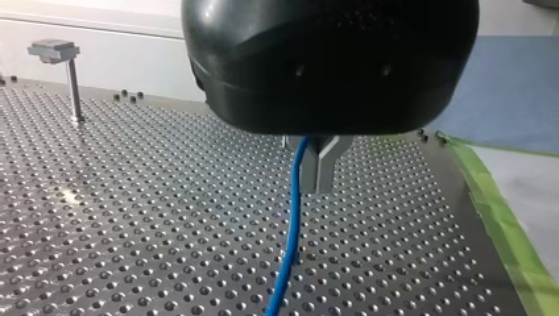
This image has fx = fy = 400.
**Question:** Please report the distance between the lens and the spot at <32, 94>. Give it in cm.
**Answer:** 67.5 centimeters

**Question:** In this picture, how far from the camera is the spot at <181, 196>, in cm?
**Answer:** 43.0 centimeters

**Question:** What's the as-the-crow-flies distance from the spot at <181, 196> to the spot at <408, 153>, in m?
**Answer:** 0.351 meters

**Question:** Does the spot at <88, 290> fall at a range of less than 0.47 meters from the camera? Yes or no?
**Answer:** yes

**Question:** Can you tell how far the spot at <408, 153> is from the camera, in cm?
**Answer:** 60.8 centimeters

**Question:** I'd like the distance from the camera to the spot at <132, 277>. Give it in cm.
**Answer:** 31.9 centimeters

